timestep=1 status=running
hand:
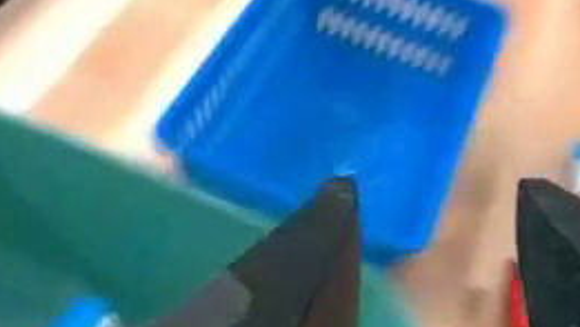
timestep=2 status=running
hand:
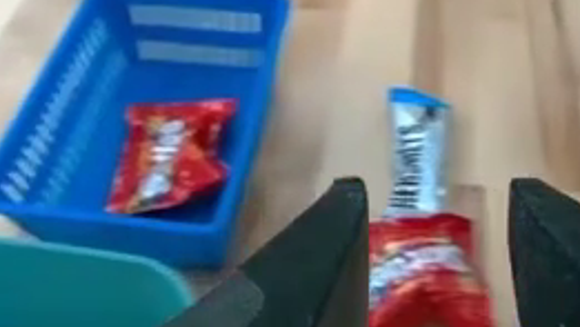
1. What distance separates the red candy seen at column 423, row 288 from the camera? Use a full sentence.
The z-distance from the camera to the red candy seen at column 423, row 288 is 32 cm.
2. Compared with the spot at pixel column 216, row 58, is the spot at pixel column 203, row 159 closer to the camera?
yes
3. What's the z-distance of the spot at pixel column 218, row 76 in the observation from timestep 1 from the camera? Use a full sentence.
The spot at pixel column 218, row 76 in the observation from timestep 1 sits 31 cm from the camera.
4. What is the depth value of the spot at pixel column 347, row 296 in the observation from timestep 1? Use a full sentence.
Seen from the camera, the spot at pixel column 347, row 296 in the observation from timestep 1 lies at a depth of 9 cm.
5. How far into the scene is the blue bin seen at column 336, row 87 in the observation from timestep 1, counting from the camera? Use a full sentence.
Relative to the camera, the blue bin seen at column 336, row 87 in the observation from timestep 1 sits at a depth of 37 cm.
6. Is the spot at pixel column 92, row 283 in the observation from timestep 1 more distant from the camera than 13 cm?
yes
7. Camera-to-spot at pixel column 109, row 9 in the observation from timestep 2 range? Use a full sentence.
Relative to the camera, the spot at pixel column 109, row 9 in the observation from timestep 2 sits at a depth of 41 cm.
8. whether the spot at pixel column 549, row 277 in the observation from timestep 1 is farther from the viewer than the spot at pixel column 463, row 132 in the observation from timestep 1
no
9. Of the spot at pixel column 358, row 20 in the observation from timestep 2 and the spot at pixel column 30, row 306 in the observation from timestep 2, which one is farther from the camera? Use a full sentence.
Comparing the spot at pixel column 358, row 20 in the observation from timestep 2 and the spot at pixel column 30, row 306 in the observation from timestep 2, the more distant object is the spot at pixel column 358, row 20 in the observation from timestep 2.
